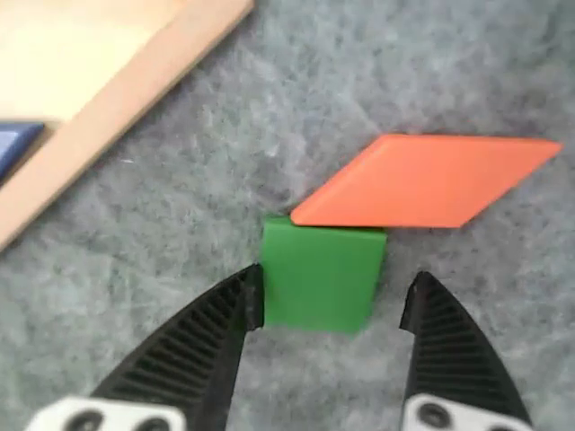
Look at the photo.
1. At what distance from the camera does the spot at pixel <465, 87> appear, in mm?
about 112 mm
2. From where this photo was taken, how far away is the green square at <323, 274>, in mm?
about 117 mm
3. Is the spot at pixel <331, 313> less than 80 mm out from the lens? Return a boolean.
false
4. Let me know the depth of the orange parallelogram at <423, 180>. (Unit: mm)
about 112 mm
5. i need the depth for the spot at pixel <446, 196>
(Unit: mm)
about 114 mm
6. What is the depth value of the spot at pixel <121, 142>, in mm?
about 113 mm
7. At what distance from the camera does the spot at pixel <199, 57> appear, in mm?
about 100 mm
